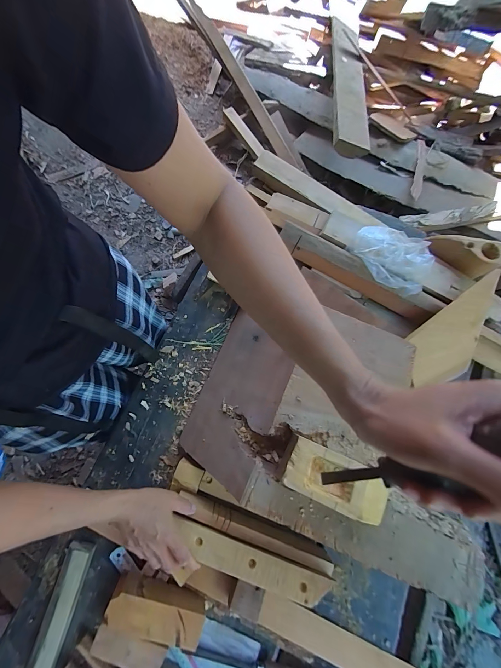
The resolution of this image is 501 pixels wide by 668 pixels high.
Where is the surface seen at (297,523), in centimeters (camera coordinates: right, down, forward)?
(6.5, 26.1, 39.3)

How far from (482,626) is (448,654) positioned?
0.158m

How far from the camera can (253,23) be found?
4.819 feet

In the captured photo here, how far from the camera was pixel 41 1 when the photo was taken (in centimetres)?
13.3

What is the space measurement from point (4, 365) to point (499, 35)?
1773mm

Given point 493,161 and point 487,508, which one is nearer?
point 487,508

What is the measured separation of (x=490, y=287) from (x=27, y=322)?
0.701 meters

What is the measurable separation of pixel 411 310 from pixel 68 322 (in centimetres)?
57.8

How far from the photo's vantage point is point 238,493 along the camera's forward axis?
0.410 m

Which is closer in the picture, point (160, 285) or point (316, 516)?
point (316, 516)

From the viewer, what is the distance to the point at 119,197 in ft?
4.505

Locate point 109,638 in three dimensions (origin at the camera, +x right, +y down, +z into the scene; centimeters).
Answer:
(-22.5, 48.7, 45.5)

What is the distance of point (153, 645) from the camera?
45.7cm

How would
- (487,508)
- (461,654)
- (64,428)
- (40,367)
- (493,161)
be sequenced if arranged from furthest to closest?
(493,161) → (461,654) → (64,428) → (40,367) → (487,508)

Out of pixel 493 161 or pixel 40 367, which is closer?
pixel 40 367

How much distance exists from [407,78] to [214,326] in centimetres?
140.0

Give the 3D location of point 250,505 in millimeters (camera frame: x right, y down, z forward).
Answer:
(0, 237, 395)

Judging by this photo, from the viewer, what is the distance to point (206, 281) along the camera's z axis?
1.992 ft

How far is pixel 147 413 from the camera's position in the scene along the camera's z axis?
57.3 cm

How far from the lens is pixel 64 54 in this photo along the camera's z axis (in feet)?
0.502

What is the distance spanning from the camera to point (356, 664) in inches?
18.78

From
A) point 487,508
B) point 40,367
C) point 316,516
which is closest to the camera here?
point 487,508

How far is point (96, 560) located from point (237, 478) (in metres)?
0.333
